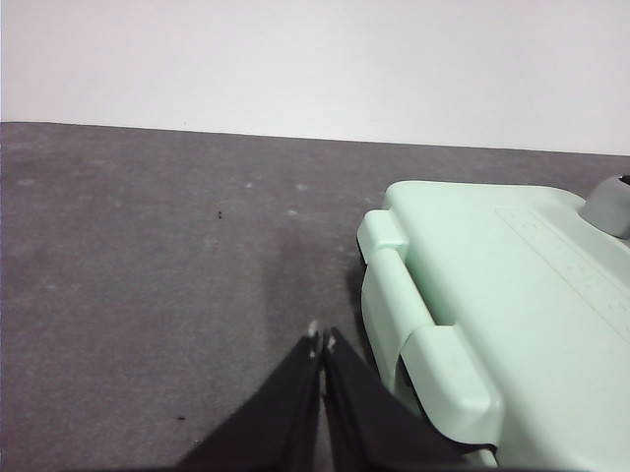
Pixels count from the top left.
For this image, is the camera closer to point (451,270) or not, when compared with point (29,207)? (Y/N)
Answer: Y
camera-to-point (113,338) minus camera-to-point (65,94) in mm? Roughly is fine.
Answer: approx. -343 mm
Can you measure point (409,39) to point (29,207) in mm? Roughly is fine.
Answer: approx. 545 mm
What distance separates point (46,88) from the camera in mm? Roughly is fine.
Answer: approx. 634 mm
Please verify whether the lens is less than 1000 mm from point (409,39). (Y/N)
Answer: Y
